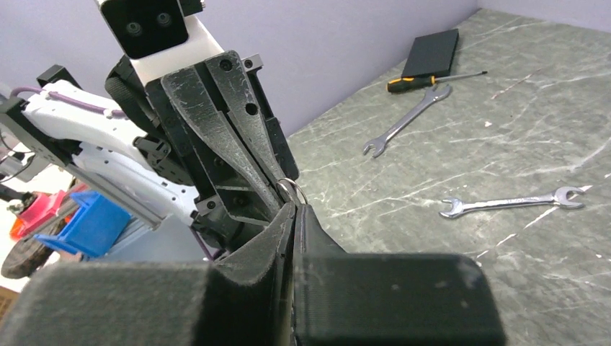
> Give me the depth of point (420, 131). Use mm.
597 mm
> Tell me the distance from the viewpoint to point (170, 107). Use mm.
193 mm
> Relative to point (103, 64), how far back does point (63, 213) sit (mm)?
348 mm
